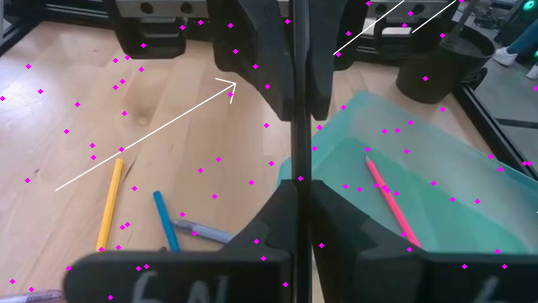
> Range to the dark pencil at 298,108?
102 millimetres
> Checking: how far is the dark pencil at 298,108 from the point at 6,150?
348 millimetres
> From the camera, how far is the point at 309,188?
98 millimetres
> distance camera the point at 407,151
364 millimetres
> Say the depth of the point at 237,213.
291 millimetres
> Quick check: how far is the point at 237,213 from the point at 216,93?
193 millimetres
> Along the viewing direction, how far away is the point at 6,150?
298 millimetres
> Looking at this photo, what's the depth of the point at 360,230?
68 millimetres
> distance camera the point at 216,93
409 millimetres
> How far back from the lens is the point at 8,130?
315 millimetres
